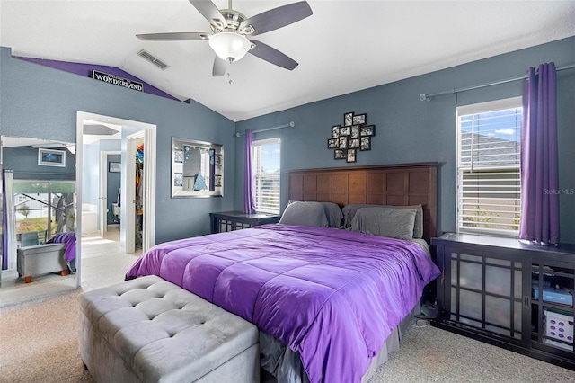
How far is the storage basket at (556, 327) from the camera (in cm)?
203.5
